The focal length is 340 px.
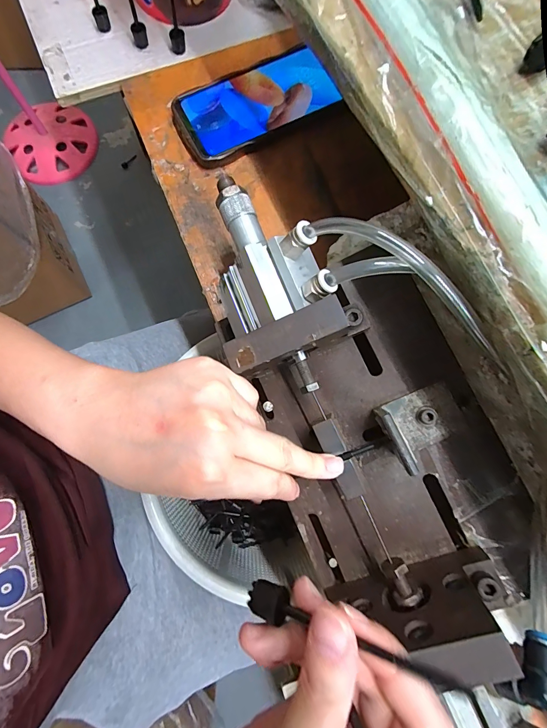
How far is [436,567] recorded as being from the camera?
227 millimetres

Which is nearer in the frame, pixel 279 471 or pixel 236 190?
pixel 279 471

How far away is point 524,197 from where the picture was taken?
0.153 metres

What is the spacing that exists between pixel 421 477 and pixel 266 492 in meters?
0.122

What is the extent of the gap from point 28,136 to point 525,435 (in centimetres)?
144.3

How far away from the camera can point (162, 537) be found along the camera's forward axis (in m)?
0.416

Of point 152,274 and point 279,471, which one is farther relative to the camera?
point 152,274

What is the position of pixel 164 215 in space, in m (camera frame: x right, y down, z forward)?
(-0.363, -0.486, 1.045)

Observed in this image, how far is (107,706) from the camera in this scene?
35.8 centimetres

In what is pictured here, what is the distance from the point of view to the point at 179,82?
1.034 feet

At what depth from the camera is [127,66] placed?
317 mm

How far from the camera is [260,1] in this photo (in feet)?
1.127

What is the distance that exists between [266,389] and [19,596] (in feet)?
0.689

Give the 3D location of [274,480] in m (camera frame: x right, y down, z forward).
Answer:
(-0.001, 0.060, 0.178)

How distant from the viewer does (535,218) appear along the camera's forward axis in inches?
6.00

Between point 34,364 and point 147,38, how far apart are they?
0.358 m

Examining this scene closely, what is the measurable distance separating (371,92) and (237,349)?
15.5cm

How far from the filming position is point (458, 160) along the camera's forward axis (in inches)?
6.38

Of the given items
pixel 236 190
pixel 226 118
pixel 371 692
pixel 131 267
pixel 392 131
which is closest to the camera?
pixel 371 692

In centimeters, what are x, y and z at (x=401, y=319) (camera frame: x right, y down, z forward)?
(9.1, -3.4, 25.2)

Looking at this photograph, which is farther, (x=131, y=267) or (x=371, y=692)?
(x=131, y=267)

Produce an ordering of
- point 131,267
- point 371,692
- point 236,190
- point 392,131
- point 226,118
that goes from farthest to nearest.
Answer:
point 131,267 > point 226,118 > point 236,190 > point 392,131 > point 371,692

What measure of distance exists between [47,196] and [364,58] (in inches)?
46.58
